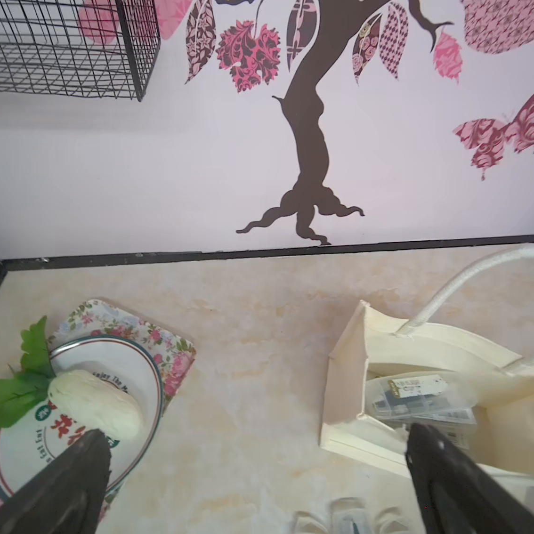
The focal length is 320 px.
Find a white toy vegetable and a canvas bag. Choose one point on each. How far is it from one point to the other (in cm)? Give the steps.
White toy vegetable: pixel (86, 398), depth ~ 36.8 cm
Canvas bag: pixel (525, 443), depth ~ 33.2 cm
Offset across the image ~ 48.2 cm
Depth offset = 36.8 - 33.2 = 3.6 cm
Total distance = sqrt(offset across the image**2 + depth offset**2) = sqrt(48.2**2 + 3.6**2) = 48.3 cm
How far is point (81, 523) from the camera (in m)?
0.084
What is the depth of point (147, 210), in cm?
55.1
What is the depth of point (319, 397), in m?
0.439
